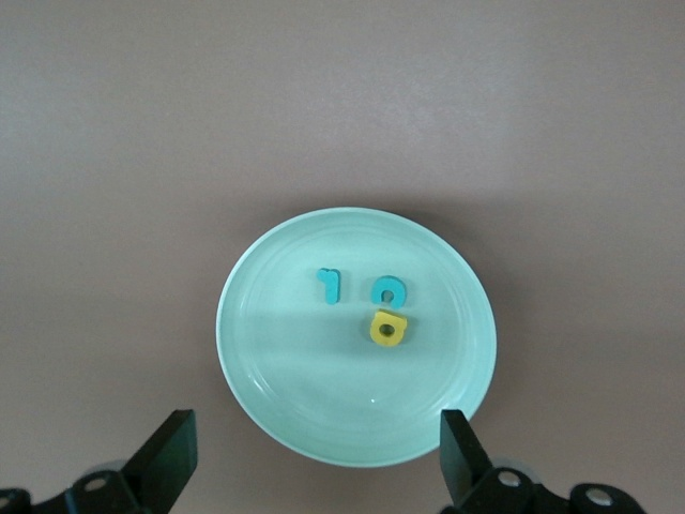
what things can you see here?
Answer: a mint-coloured plate, two blue pieces, a yellow piece and two black gripper fingers
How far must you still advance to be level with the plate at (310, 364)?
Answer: 6 inches
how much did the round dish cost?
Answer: i can't tell its price from a photo.
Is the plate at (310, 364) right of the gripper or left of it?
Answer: left
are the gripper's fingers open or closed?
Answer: they're open, with a wide gap between them.
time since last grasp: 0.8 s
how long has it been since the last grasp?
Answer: it's been 0.8 s since the last grasp.
